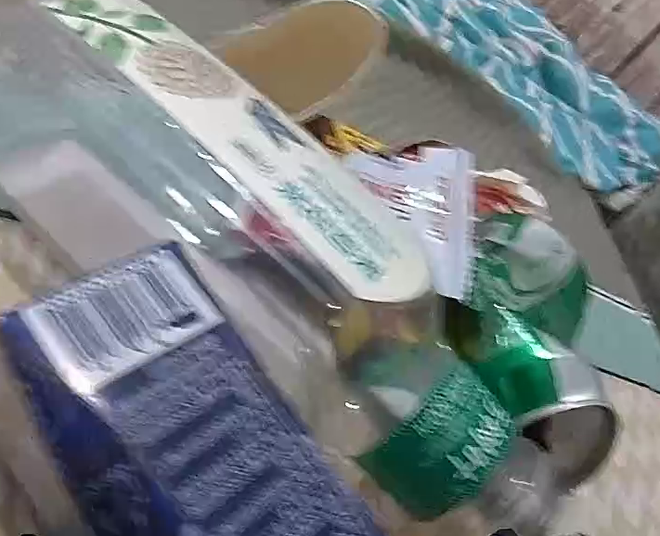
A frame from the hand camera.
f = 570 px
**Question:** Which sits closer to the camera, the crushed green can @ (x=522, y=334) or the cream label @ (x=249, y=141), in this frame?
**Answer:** cream label

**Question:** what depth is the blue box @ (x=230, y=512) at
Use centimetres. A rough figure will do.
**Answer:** 9

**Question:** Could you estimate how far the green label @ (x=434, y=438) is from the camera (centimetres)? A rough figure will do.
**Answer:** 13

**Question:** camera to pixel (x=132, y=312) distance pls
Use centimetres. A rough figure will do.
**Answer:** 10

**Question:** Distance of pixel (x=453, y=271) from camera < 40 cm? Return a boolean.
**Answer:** True

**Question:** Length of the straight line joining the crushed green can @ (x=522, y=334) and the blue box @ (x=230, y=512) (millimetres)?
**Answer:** 119

